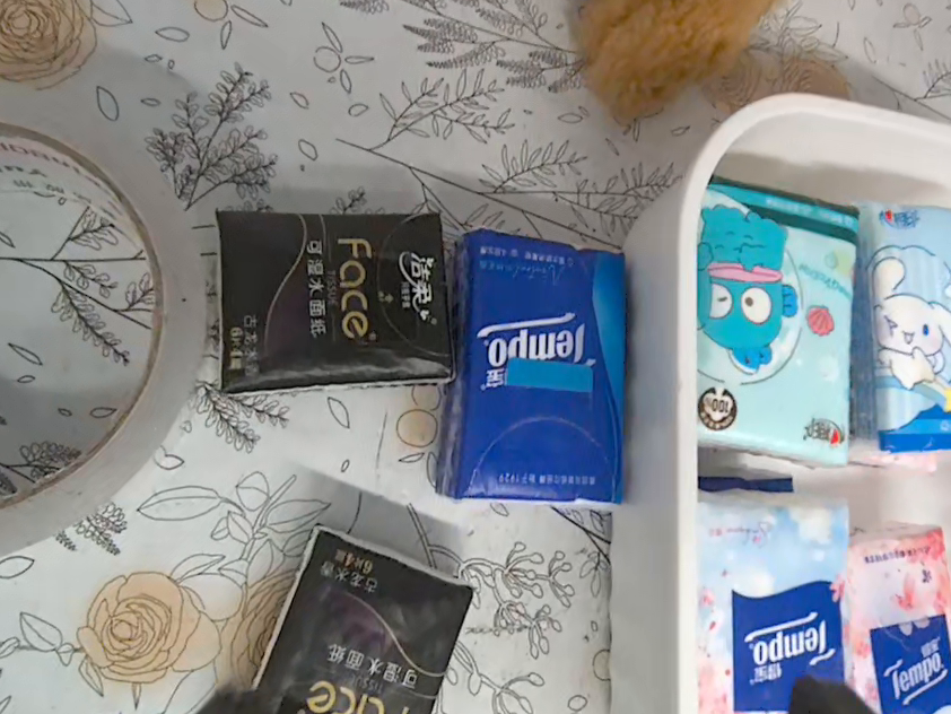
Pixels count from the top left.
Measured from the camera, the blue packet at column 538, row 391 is 22 centimeters away.
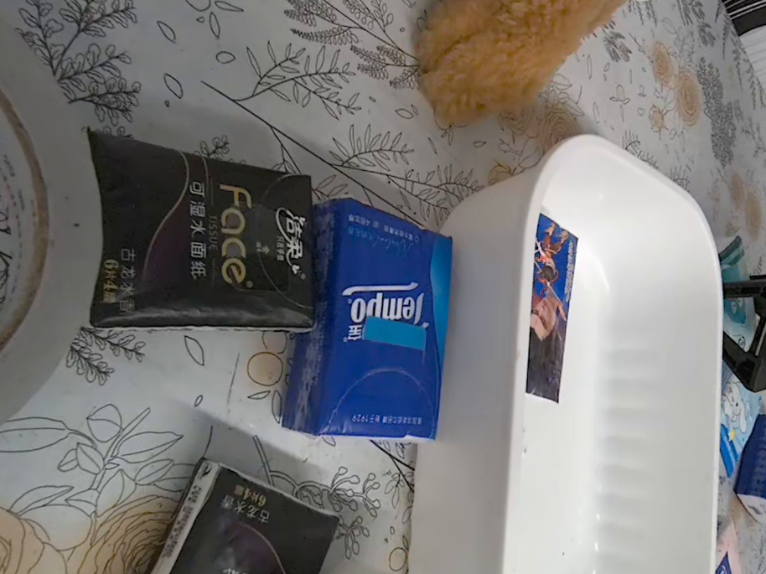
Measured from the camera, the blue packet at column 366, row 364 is 19 centimeters away.
